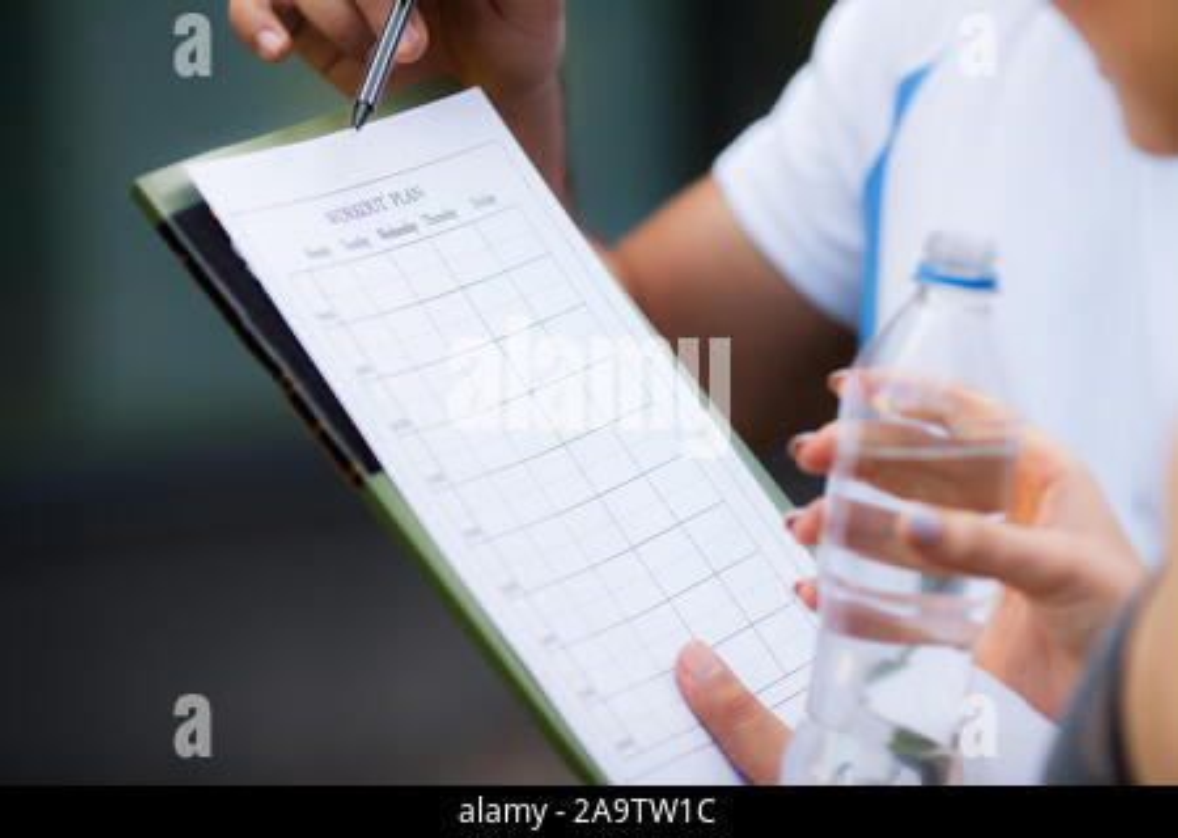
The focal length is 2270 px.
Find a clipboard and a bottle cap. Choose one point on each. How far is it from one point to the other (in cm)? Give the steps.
Clipboard: at (331, 415), depth: about 82.2 cm
Bottle cap: at (959, 263), depth: about 80.7 cm
Offset across the image: about 23.1 cm
Depth offset = 82.2 - 80.7 = 1.5 cm
Total distance = sqrt(offset across the image^2 + depth offset^2) = sqrt(23.1^2 + 1.5^2) = 23.1 cm
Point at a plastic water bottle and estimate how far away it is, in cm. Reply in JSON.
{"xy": [867, 491], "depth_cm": 83.6}
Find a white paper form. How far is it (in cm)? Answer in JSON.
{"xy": [530, 422], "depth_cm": 86.0}
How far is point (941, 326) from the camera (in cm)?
88.6
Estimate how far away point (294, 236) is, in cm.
85.3
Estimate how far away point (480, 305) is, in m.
0.872
